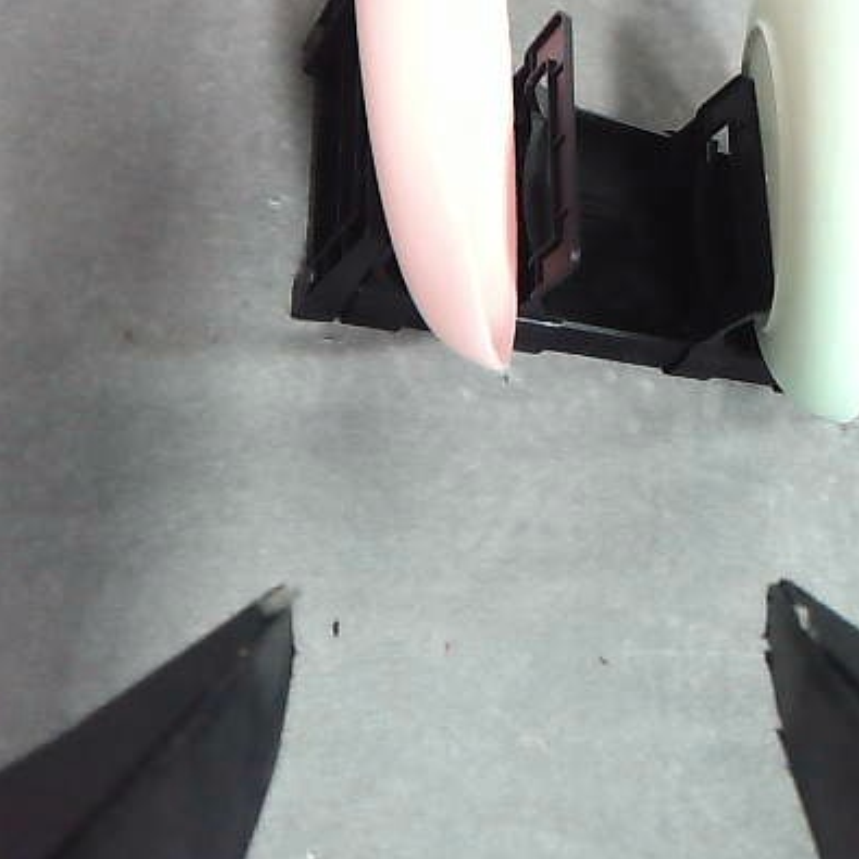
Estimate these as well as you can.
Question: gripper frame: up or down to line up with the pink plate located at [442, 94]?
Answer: up

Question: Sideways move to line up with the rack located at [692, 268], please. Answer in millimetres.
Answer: right by 72 mm

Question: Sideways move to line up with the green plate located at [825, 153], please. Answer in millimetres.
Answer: right by 94 mm

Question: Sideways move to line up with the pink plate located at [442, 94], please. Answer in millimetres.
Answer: left by 24 mm

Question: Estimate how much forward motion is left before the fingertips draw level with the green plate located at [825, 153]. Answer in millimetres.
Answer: 221 mm

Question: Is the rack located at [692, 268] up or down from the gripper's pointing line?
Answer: down

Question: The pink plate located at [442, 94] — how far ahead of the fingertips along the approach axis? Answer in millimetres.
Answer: 156 mm

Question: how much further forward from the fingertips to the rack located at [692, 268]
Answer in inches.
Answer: 13.2 in

